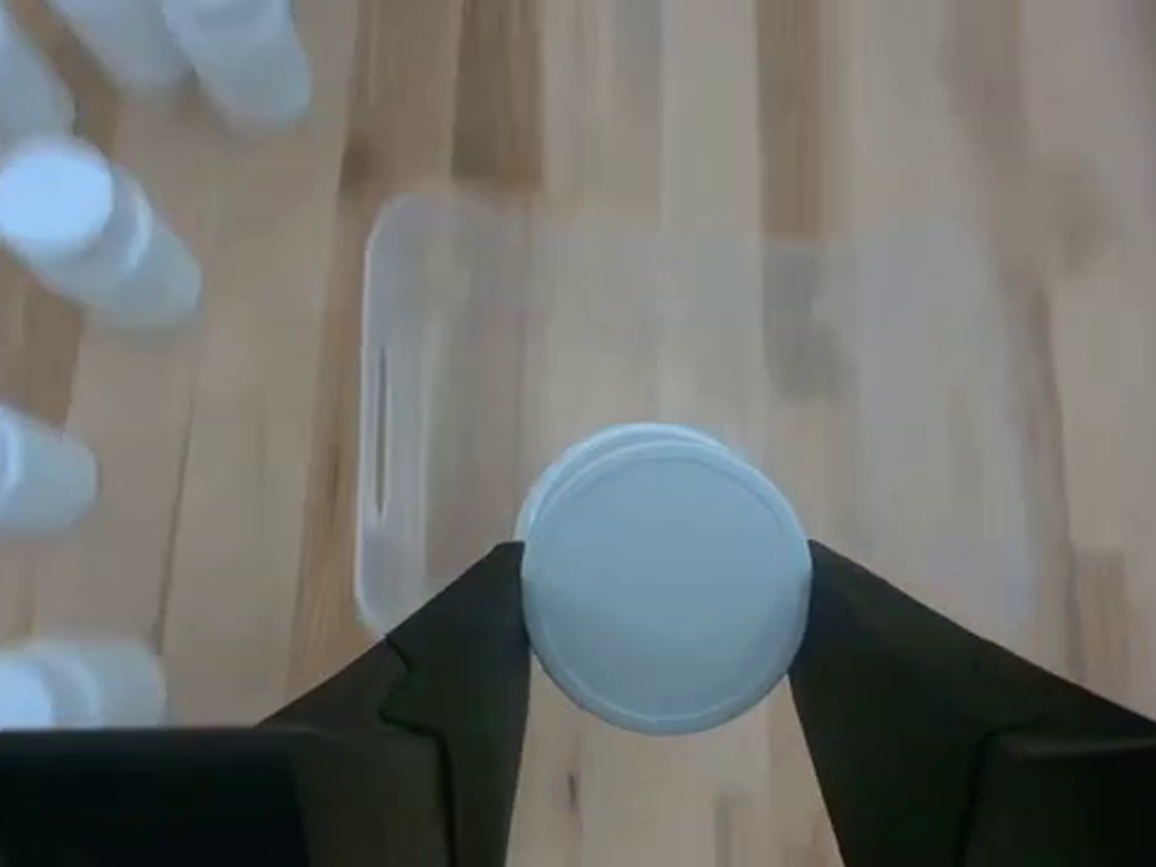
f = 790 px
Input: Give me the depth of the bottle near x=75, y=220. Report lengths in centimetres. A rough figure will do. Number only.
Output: 23
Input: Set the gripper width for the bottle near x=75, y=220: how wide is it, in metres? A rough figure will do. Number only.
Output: 0.04
